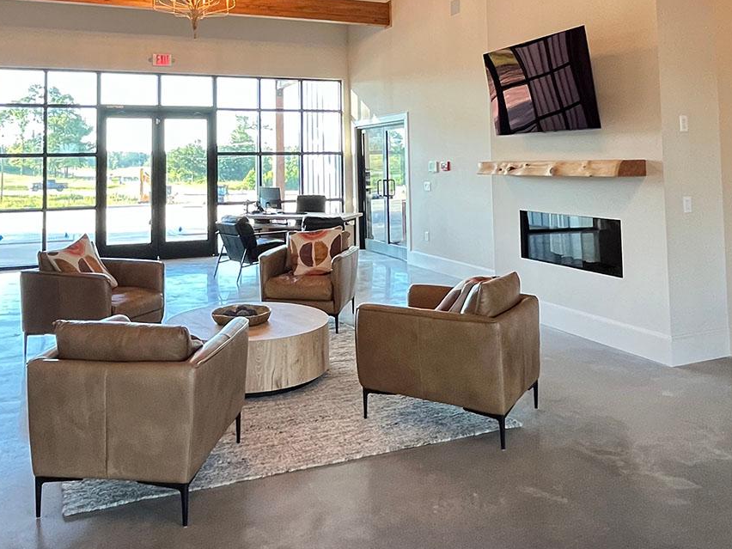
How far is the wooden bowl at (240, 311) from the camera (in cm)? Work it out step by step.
Endpoints: (211, 314), (270, 315)
Physical size ≈ 38.7 cm
Size in the image = √((270 − 211)² + (315 − 314)²) = 59 px
Focal length ≈ 580 px
Distance = focal length × physical size / size in the image = 580 × 38.7 / 59 = 380.4 cm
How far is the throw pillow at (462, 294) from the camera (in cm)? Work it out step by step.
Endpoints: (435, 309), (493, 277)
Physical size ≈ 37.0 cm
Size in the image = √((493 − 435)² + (309 − 277)²) = 66 px
Distance = focal length × physical size / size in the image = 580 × 37.0 / 66 = 325.2 cm
